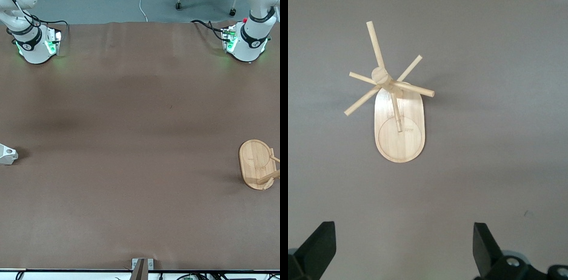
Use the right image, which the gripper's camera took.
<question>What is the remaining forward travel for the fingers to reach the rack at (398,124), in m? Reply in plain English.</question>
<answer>The forward distance from the fingertips along the approach axis to the rack at (398,124) is 0.31m.</answer>
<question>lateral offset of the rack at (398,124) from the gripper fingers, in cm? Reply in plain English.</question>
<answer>The sideways correction needed to align the end effector with the rack at (398,124) is 3cm left.</answer>
